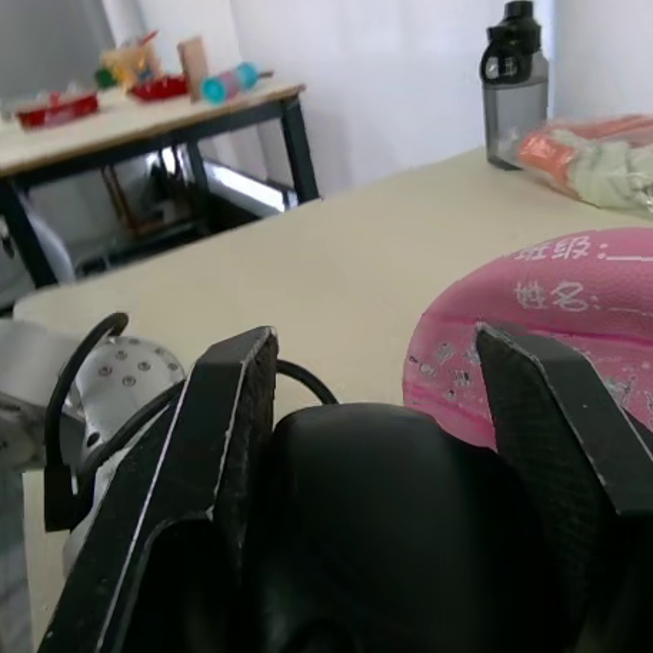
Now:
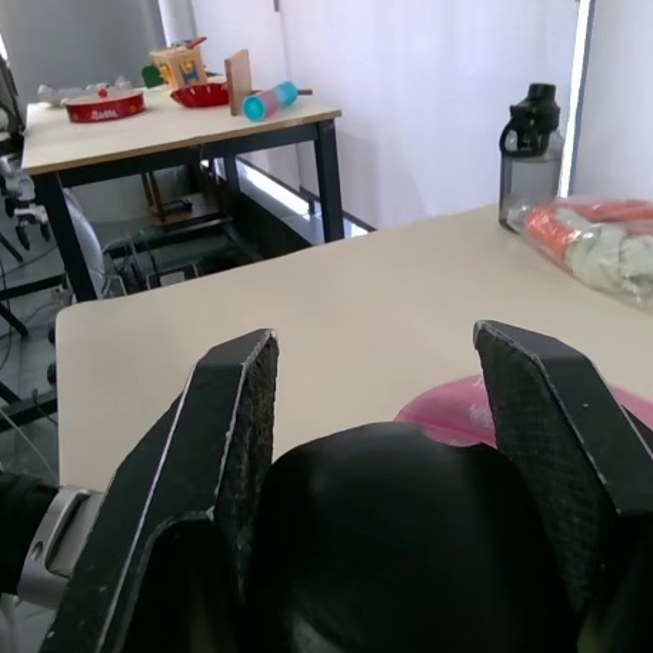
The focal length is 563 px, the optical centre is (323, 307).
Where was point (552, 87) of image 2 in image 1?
[529, 4]
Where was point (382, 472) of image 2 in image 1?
on the gripper
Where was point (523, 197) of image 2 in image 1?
[512, 126]
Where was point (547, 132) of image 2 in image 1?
[530, 52]
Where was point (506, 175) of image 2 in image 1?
[490, 106]
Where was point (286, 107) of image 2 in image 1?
[247, 90]
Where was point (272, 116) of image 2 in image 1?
[233, 98]
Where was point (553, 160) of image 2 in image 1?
[539, 83]
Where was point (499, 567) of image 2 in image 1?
on the gripper
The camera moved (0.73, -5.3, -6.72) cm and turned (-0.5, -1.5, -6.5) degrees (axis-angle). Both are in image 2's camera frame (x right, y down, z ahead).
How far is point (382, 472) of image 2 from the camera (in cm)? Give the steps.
Same point in image 1: it moves with the camera, so can't triangulate
Depth by eye ~ 7.3 cm
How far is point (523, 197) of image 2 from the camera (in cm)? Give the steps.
Same point in image 1: (512, 126)
Lens distortion: small
Corrected for the turn = (512, 126) rotated by (0.5, 1.5, 6.5) degrees = (549, 143)
Disparity in y = 143 - 197 = -54 px
Pixels from centre = 143 - 307 = -164 px
Depth = (focal length * move down - pixels from centre * move ahead) / disparity = (563 * (-5.3) - (-164) * (-6.72)) / (-54) = (-2983.9 - 1102.08) / (-54) = -4085.98 / (-54) = 75.7 cm
